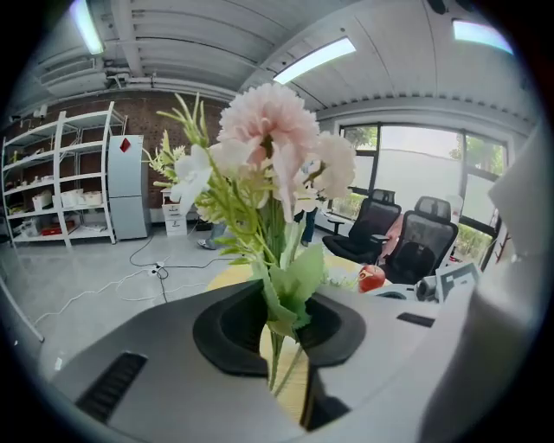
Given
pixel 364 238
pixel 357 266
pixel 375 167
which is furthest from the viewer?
pixel 375 167

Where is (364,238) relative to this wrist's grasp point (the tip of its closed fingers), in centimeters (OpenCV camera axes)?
(99.6, 18.3, 118.9)

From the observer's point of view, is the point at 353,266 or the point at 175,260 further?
the point at 175,260

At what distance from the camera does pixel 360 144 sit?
2319 mm

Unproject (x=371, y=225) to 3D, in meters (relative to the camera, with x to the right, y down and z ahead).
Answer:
(1.078, 0.089, 1.276)

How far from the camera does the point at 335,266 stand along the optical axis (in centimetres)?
43.0

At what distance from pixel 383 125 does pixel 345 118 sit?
814 mm

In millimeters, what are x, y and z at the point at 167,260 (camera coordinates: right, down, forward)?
(-1262, 497, 1222)

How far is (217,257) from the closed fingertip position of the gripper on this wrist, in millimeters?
1629

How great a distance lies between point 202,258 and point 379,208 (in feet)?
7.066

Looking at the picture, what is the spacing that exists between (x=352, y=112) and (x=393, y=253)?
2.787 metres

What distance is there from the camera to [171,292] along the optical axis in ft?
2.786

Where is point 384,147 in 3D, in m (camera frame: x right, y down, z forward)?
(2.160, -1.393, 1.957)

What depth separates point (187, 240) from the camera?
1737 mm

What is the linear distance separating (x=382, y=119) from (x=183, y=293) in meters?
3.963

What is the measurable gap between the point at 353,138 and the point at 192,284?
3740mm

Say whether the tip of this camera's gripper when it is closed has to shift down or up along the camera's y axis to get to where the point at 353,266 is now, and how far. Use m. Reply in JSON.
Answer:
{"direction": "down", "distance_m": 0.127}

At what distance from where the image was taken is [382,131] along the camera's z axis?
1.920 meters

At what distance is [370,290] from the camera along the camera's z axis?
28.6 cm

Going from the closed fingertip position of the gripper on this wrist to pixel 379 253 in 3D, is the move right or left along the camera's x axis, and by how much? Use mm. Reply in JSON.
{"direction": "right", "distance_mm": 853}

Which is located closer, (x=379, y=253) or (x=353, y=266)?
(x=353, y=266)

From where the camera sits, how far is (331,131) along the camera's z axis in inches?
98.15

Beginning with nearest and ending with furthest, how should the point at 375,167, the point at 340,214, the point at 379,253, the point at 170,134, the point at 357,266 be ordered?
1. the point at 357,266
2. the point at 379,253
3. the point at 170,134
4. the point at 375,167
5. the point at 340,214

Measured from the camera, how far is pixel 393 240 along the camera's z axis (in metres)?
1.330

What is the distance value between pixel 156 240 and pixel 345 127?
4.322m

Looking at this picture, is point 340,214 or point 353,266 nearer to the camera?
point 353,266

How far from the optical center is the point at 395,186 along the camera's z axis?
1923 mm
